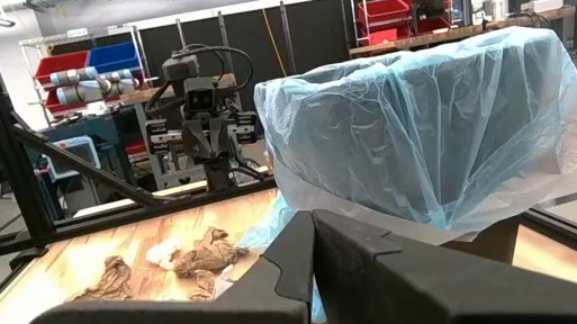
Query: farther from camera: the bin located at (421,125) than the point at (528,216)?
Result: no
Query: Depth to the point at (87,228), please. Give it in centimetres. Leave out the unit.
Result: 71.7
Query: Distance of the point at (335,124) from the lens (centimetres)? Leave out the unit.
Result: 22.3
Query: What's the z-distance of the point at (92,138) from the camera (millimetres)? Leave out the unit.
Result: 2422
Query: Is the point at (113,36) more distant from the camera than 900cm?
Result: no
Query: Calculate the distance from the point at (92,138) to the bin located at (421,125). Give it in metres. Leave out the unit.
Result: 2.612
